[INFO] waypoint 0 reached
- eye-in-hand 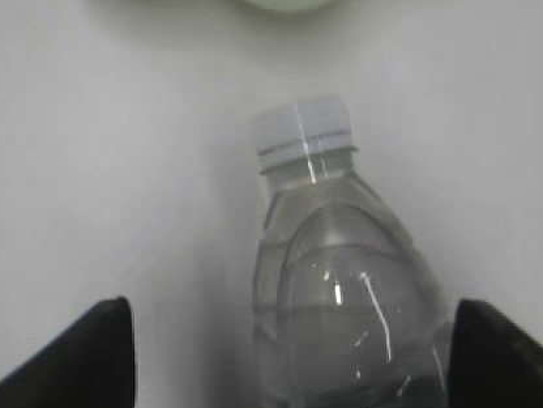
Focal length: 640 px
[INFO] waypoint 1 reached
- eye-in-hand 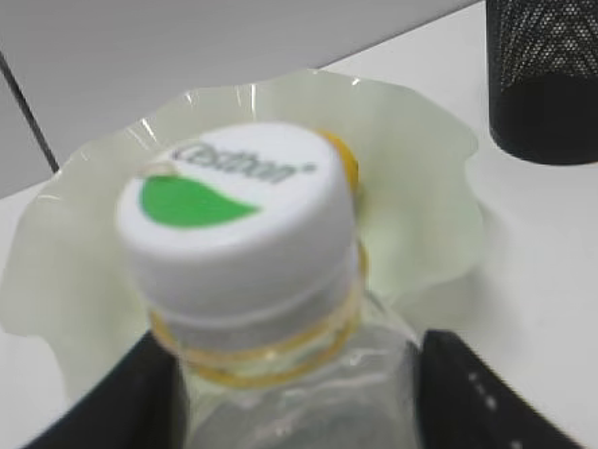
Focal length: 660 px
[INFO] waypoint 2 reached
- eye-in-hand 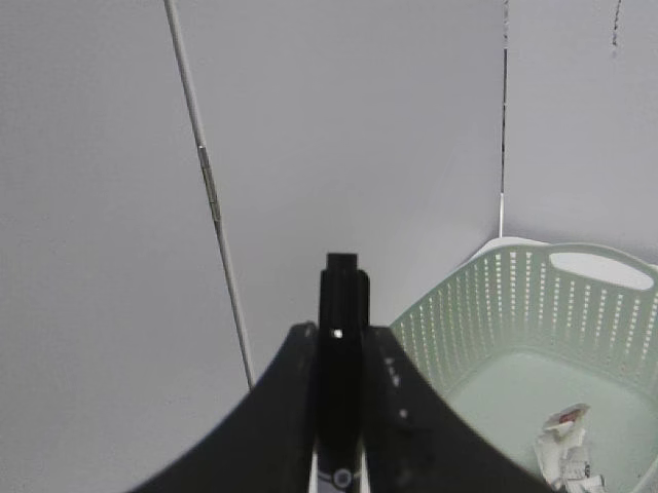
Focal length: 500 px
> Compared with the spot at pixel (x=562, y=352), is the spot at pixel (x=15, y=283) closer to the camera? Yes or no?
Yes.
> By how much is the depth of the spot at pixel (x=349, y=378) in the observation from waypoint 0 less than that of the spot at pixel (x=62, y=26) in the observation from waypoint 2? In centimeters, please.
6.7cm.
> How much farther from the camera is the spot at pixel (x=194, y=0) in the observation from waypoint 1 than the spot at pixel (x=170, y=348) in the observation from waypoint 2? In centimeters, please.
9.7cm.
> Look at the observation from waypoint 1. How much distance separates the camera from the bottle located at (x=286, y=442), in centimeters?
10.2cm.
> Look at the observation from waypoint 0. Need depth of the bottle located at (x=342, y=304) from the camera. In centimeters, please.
18.0cm.
